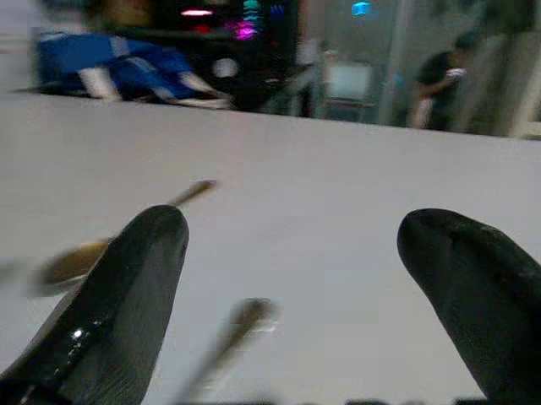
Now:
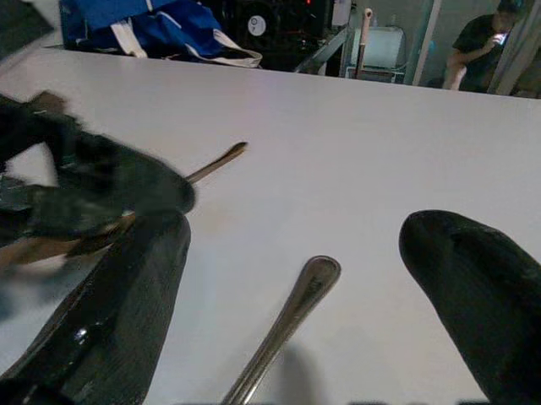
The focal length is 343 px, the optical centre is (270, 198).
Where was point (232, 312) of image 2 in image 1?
[167, 354]
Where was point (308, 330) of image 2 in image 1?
[236, 367]
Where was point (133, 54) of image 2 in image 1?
[102, 97]
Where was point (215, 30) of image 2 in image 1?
[184, 73]
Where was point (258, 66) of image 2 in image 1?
[227, 106]
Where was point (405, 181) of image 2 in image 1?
[345, 218]
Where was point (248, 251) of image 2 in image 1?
[189, 293]
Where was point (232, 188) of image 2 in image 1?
hidden
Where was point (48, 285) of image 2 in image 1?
out of view
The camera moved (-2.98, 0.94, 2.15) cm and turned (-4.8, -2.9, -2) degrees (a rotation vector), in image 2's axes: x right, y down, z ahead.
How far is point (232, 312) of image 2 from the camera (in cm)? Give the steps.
In image 1: (167, 354)
Lens distortion: small
With the camera's turn undone = (167, 354) rotated by (4.8, 2.9, 2) degrees = (184, 315)
Parallax in x = 184 - 232 = -48 px
Pixels from centre = 184 - 270 = -86 px
Depth = (focal length * move right - pixels from centre * move ahead) / parallax = (343 * (-2.98) - (-86) * 2.15) / (-48) = (-1022.14 - (-184.9)) / (-48) = -837.24 / (-48) = 17.4 cm
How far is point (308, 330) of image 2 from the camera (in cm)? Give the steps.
In image 1: (236, 367)
Lens distortion: small
With the camera's turn undone = (236, 367) rotated by (4.8, 2.9, 2) degrees = (249, 331)
Parallax in x = 249 - 308 = -59 px
Pixels from centre = 249 - 270 = -21 px
Depth = (focal length * move right - pixels from centre * move ahead) / parallax = (343 * (-2.98) - (-21) * 2.15) / (-59) = (-1022.14 - (-45.15)) / (-59) = -976.99 / (-59) = 16.6 cm
